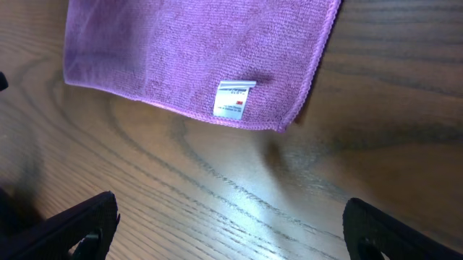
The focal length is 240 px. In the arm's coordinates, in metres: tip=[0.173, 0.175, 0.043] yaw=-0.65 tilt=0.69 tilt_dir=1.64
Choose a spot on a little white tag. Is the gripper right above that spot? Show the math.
Little white tag: pixel (232, 89)
Spot straight below the gripper: (273, 191)
Error right in the picture: about -0.022 m
Error up in the picture: about 0.064 m
Picture right, in the arm's axes = (cos(yaw), sin(yaw)) = (cos(-0.65), sin(-0.65)) = (0.796, -0.605)
Picture up, in the arm's axes = (-sin(yaw), cos(yaw)) = (0.605, 0.796)
Move = error right * picture right + error up * picture up = -0.022 * (0.796, -0.605) + 0.064 * (0.605, 0.796) = (0.021, 0.064) m
Target = tip + move = (0.173, 0.175) + (0.021, 0.064) = (0.194, 0.239) m
Length of the move = sqrt(0.021^2 + 0.064^2) = 0.067 m
Lined up (within 0.02 m)? 0.067 >= 0.02, so no
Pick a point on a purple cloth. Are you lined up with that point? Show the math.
Purple cloth: pixel (153, 50)
Spot straight below the gripper: (273, 191)
Error right in the picture: about -0.096 m
Error up in the picture: about 0.104 m
Picture right, in the arm's axes = (cos(yaw), sin(yaw)) = (cos(-0.65), sin(-0.65)) = (0.796, -0.605)
Picture up, in the arm's axes = (-sin(yaw), cos(yaw)) = (0.605, 0.796)
Move = error right * picture right + error up * picture up = -0.096 * (0.796, -0.605) + 0.104 * (0.605, 0.796) = (-0.013, 0.141) m
Target = tip + move = (0.173, 0.175) + (-0.013, 0.141) = (0.160, 0.316) m
Length of the move = sqrt((-0.013)^2 + 0.141^2) = 0.142 m
Lined up (within 0.02 m)? 0.142 >= 0.02, so no
